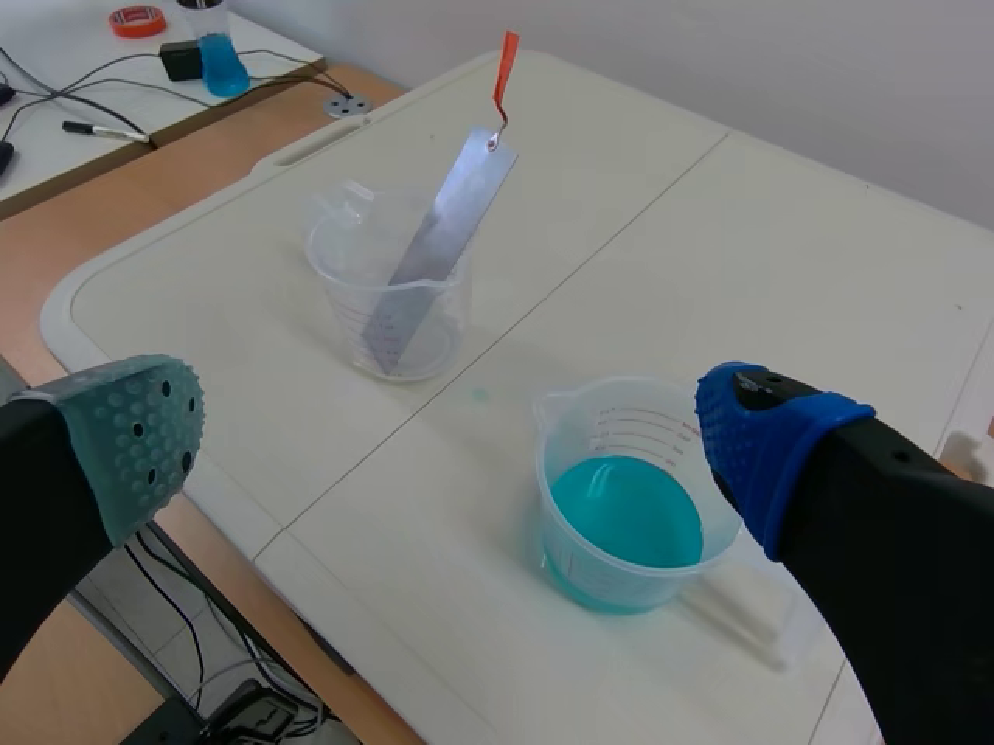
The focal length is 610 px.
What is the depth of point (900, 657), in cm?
7.1
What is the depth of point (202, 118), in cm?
94.3
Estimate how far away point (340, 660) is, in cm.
29.0
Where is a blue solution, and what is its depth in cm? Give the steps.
Pixel: (625, 514)
Edge pixels: (560, 474), (702, 545)
Size in pixels = sqrt((702 - 560)^2 + (545 - 474)^2) = 159 px
Real size: about 7.9 cm
Depth = focal length * real size / size in pixels = 610 * 7.9 / 159 = 30.3 cm
